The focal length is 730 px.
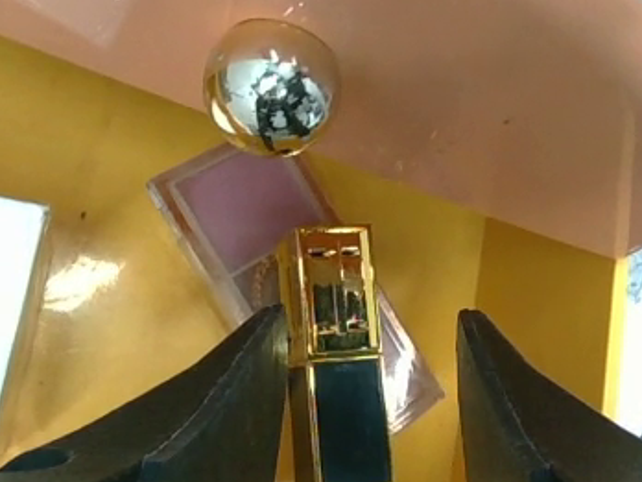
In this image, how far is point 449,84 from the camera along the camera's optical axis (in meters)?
0.122

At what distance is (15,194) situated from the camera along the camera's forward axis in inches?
8.41

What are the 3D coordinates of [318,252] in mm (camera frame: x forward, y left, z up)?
(204, 0, -3)

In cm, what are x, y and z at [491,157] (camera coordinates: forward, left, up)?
(14.4, -3.5, 1.7)

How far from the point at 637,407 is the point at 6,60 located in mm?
351

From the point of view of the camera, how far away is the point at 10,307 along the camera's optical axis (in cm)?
16.3

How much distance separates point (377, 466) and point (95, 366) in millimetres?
84

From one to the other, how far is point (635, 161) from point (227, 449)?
0.093 meters

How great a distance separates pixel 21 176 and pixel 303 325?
0.091m

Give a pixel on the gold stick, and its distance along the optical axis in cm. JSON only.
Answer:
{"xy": [336, 381], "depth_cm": 19.9}

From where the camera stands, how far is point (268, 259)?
225 millimetres

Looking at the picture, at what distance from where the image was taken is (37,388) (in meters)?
0.207

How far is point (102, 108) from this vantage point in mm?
224

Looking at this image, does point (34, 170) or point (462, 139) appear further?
point (34, 170)

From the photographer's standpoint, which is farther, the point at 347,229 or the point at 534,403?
the point at 347,229

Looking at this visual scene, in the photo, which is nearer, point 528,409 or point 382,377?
point 528,409

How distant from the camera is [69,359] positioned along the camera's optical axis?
211 mm

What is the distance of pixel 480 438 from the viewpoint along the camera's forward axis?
95 mm
